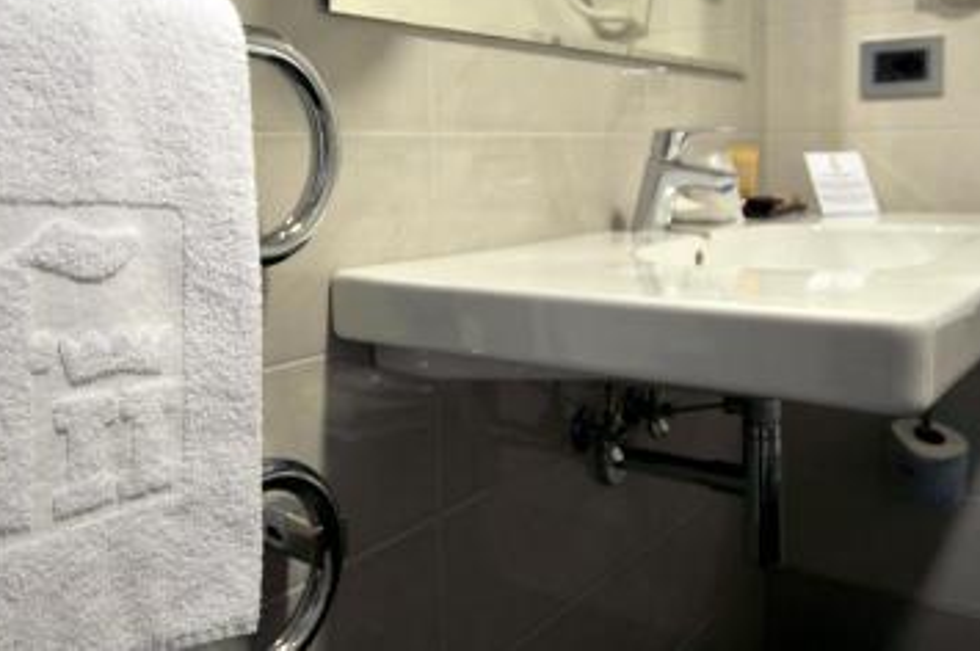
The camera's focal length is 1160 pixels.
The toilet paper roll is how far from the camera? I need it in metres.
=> 1.24 meters
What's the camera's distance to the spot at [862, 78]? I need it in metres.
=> 1.36 meters
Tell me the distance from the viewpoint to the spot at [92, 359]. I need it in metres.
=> 0.54 meters
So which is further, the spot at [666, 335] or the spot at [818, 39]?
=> The spot at [818, 39]
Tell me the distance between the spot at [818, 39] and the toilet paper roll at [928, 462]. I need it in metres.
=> 0.50 meters
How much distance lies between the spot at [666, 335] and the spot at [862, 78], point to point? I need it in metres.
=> 0.85 meters
